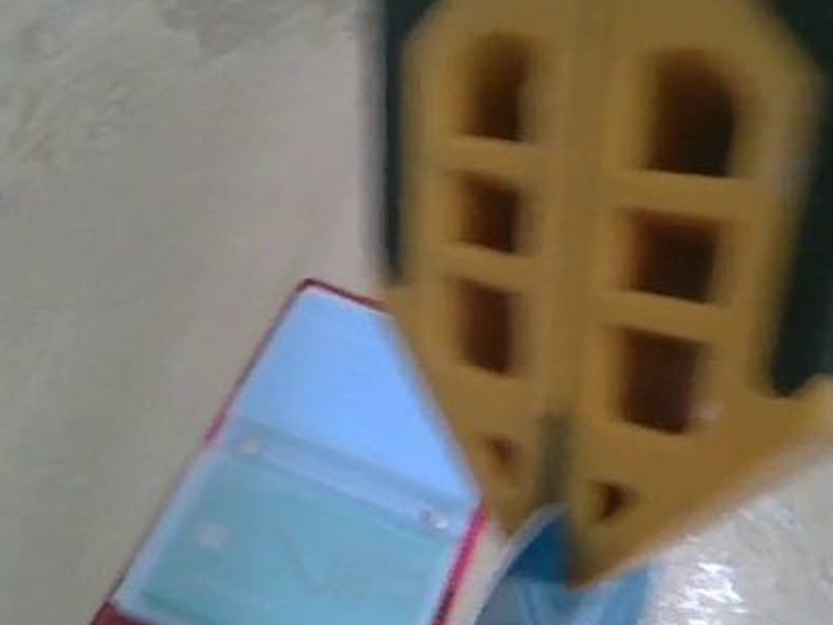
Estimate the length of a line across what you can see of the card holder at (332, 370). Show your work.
Real size: about 10.2 cm
Opposite edges: (200, 452), (447, 602)
Size in the image = sqrt((447 - 200)^2 + (602 - 452)^2) = 289 px
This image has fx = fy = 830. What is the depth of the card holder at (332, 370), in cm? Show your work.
Distance = focal length * real size / size in the image = 830 * 10.2 / 289 = 29.3 cm
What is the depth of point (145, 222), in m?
0.351
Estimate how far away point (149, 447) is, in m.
0.298
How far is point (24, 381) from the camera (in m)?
0.304
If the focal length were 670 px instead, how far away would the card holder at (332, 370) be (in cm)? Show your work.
Distance = focal length * real size / size in the image = 670 * 10.2 / 289 = 23.6 cm
